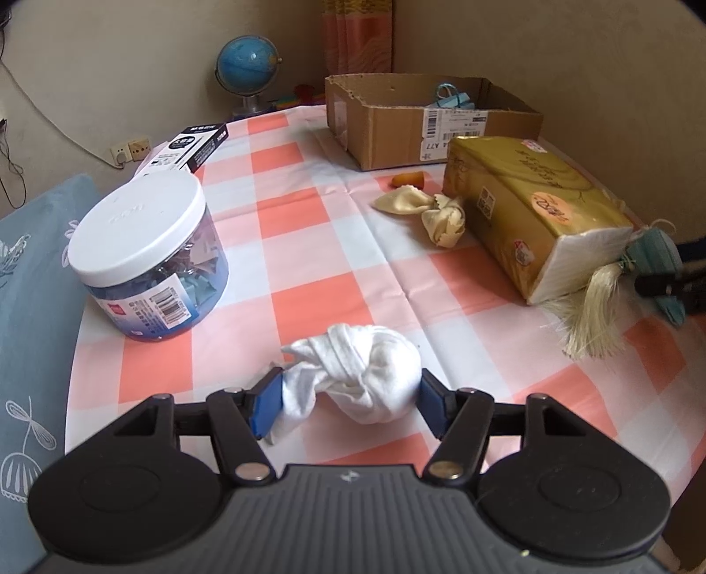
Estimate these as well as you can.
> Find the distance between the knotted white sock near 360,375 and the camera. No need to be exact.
132 mm
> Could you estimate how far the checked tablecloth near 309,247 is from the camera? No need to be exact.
236 mm
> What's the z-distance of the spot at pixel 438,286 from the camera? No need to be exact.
209 mm
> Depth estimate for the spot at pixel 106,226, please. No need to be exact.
157 mm
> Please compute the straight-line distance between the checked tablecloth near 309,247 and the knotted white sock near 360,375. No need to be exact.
129 mm
